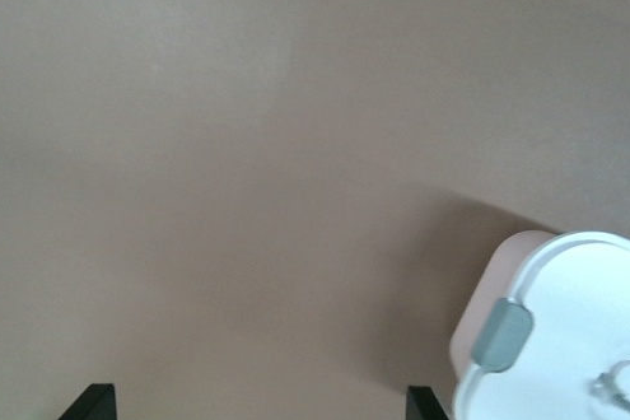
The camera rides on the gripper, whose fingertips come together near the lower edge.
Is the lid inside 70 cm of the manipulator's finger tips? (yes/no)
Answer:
Yes.
